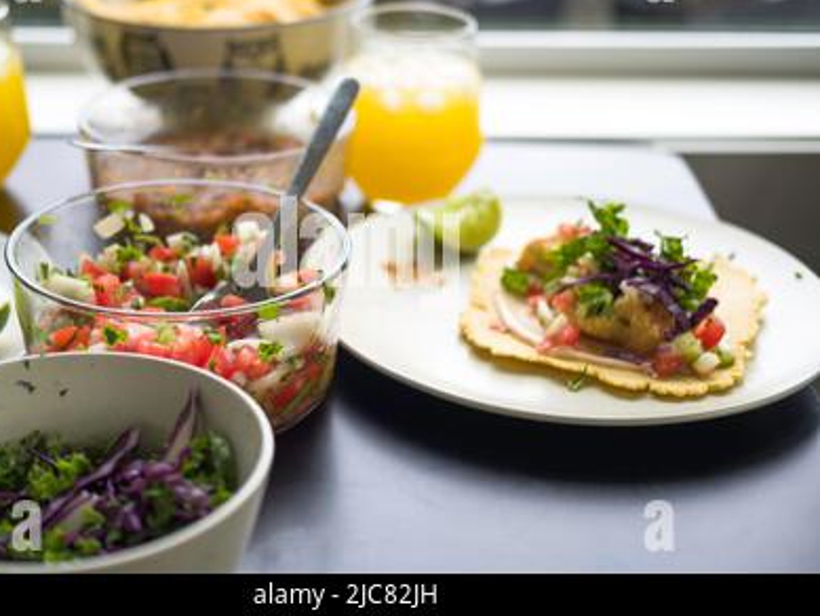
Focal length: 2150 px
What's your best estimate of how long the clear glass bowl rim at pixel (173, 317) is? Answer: 6 inches, roughly.
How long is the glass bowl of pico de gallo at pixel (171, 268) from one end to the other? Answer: That's around 6 inches.
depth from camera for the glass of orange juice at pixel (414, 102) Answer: About 47 inches.
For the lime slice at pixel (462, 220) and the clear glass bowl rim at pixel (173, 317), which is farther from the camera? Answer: The lime slice is the more distant one.
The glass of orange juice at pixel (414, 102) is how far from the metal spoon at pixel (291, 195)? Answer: About 6 inches, straight-line.
